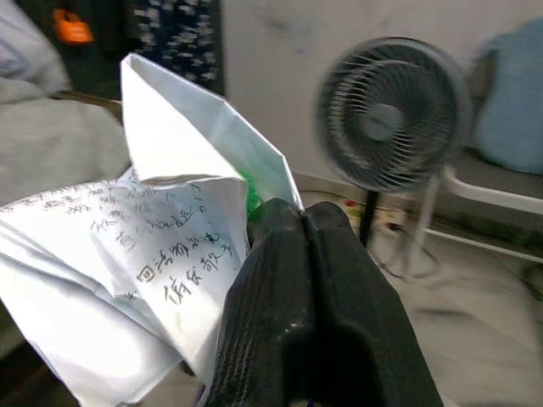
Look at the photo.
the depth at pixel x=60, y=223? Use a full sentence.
Pixel x=60, y=223 is at a depth of 92 millimetres.
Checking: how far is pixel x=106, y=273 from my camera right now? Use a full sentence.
The z-distance from the camera to pixel x=106, y=273 is 86 millimetres.
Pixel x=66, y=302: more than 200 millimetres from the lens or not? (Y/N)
N
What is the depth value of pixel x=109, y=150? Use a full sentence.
Pixel x=109, y=150 is at a depth of 454 millimetres.
